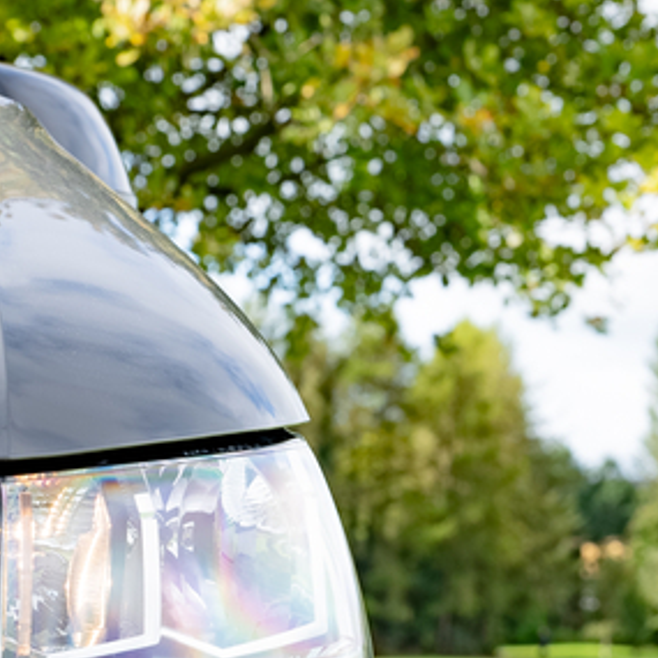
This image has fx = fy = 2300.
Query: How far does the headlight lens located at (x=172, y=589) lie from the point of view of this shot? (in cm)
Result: Roughly 237.4 centimetres.
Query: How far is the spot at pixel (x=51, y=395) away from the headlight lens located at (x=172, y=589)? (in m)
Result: Roughly 0.235 metres.
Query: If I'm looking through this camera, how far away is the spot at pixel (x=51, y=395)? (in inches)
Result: Roughly 92.0 inches.
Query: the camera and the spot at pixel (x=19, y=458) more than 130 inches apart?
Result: No.
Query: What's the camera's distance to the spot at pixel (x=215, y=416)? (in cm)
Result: Roughly 241.6 centimetres.
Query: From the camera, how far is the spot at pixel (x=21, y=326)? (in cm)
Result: Roughly 237.1 centimetres.
